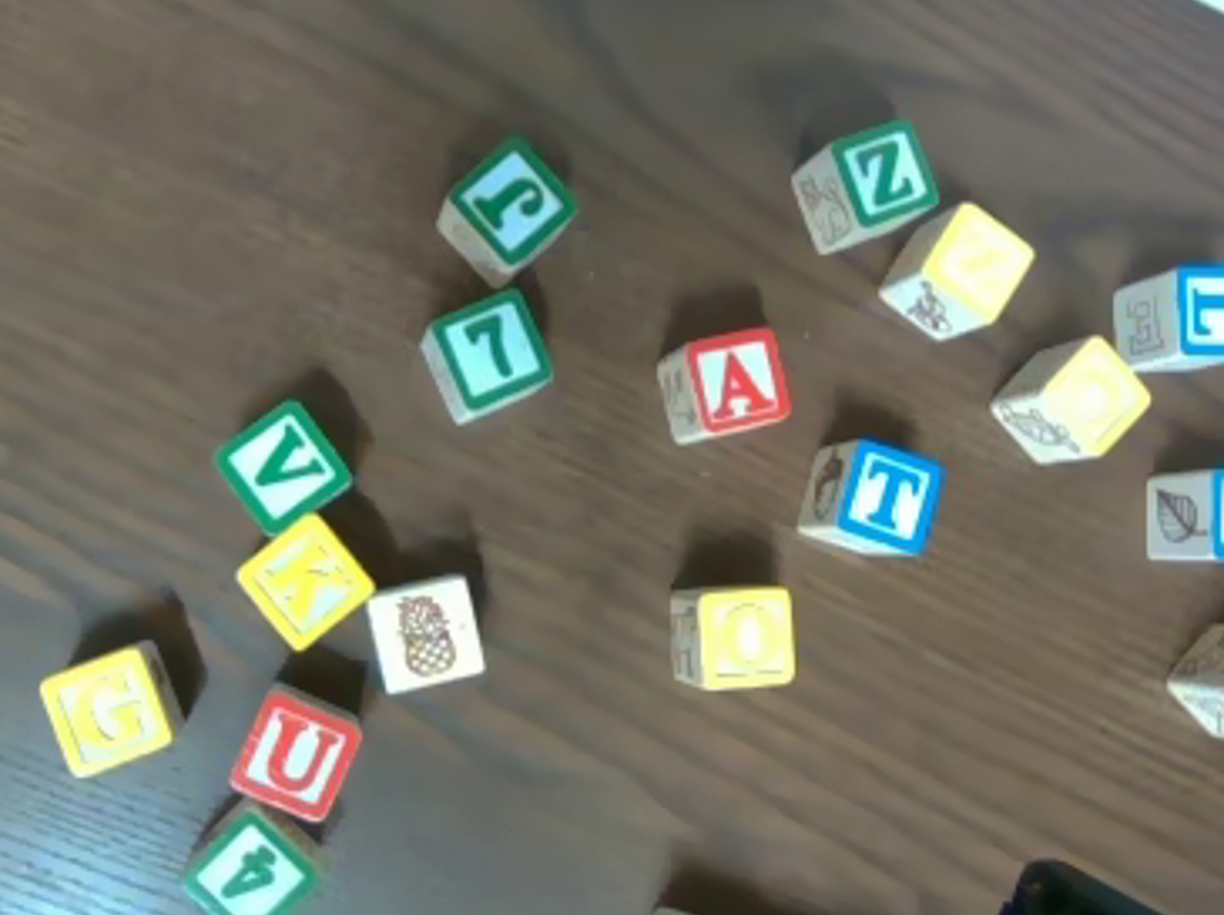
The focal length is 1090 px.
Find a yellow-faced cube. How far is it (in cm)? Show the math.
Pixel: (303, 578)
Edge pixels: (272, 540), (337, 621)
Size in the image = √((337 − 272)² + (621 − 540)²) = 104 px
Actual size ≈ 3.1 cm
Distance from the camera = focal length × actual size ÷ size in the image = 1090 × 3.1 ÷ 104 = 32.5 cm
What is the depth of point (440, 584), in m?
0.325
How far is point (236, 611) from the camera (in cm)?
34.7
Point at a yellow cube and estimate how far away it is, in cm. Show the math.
Pixel: (108, 695)
Edge pixels: (54, 732), (171, 688)
Size in the image = √((171 − 54)² + (732 − 688)²) = 125 px
Actual size ≈ 3.4 cm
Distance from the camera = focal length × actual size ÷ size in the image = 1090 × 3.4 ÷ 125 = 29.6 cm
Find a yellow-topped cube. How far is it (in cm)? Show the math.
Pixel: (960, 269)
Edge pixels: (914, 241), (1002, 307)
Size in the image = √((1002 − 914)² + (307 − 241)²) = 110 px
Actual size ≈ 3.6 cm
Distance from the camera = focal length × actual size ÷ size in the image = 1090 × 3.6 ÷ 110 = 35.7 cm
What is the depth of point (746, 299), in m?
0.372
